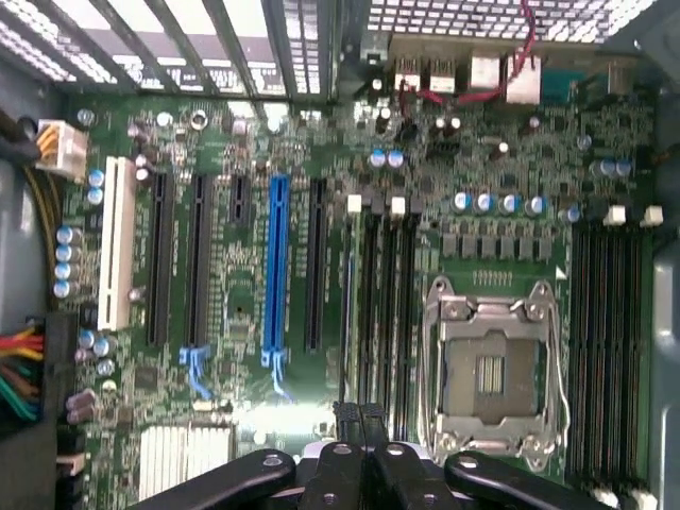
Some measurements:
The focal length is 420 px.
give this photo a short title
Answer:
inside an open computer case
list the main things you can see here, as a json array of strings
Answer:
["green motherboard", "cpu socket with metal frame", "memory slots", "blue expansion slot", "black expansion slots", "white expansion slot", "silver heatsink", "coloured wires", "black gripper"]
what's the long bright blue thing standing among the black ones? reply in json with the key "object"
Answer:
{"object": "expansion slot"}
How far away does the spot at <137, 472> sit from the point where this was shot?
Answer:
Approx. 21.8 cm.
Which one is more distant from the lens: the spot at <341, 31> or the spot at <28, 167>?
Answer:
The spot at <28, 167>.
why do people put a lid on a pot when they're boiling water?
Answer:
a lid traps the heat so the water boils faster.
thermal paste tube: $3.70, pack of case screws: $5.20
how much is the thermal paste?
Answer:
the thermal paste costs $3.70.
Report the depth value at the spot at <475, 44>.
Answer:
Approx. 19.7 cm.
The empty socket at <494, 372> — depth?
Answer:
Approx. 22.3 cm.
